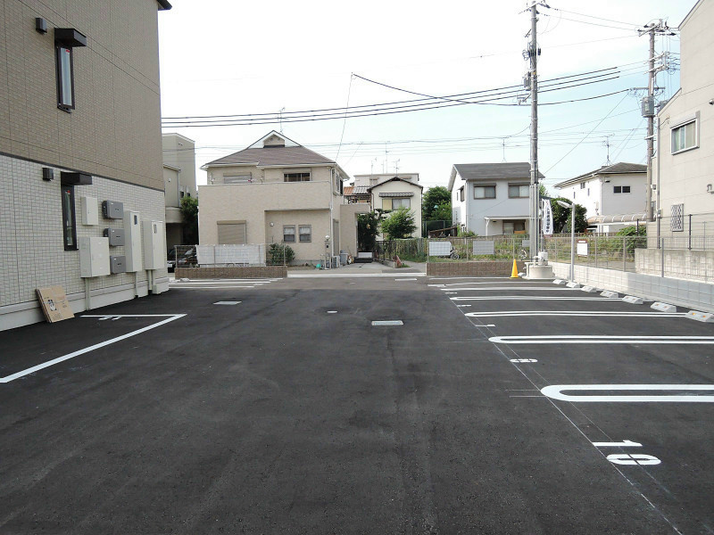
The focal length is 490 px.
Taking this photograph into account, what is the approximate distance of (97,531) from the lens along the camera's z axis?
2938 millimetres

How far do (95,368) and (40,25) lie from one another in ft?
25.2

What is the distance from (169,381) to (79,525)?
314 cm

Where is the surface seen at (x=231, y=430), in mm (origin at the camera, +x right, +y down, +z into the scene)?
(-1143, 1484, 4508)

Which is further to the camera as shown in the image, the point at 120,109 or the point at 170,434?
the point at 120,109

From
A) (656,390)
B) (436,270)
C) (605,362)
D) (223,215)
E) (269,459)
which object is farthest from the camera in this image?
(223,215)

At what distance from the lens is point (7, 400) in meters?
5.34

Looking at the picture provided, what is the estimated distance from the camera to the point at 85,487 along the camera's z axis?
347 centimetres

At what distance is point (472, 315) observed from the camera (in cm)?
1104

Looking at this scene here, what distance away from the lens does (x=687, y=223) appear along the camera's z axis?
1883cm

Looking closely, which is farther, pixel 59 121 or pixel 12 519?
pixel 59 121

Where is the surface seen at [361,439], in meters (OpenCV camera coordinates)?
(0.03, 1.48, 4.26)

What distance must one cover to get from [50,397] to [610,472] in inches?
219

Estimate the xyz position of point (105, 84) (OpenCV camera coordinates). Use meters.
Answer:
(-6.40, -4.67, 12.60)

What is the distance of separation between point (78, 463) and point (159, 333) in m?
5.56

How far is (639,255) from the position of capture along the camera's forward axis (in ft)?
44.9

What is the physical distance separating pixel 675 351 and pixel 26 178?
1201 cm

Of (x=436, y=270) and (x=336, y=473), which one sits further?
(x=436, y=270)

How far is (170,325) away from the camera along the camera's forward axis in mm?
10062

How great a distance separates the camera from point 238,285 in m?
19.5

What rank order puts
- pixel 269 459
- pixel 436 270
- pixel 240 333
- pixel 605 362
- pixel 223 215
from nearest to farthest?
pixel 269 459, pixel 605 362, pixel 240 333, pixel 436 270, pixel 223 215

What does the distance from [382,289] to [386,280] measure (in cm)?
382

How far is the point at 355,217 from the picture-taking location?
3641 cm
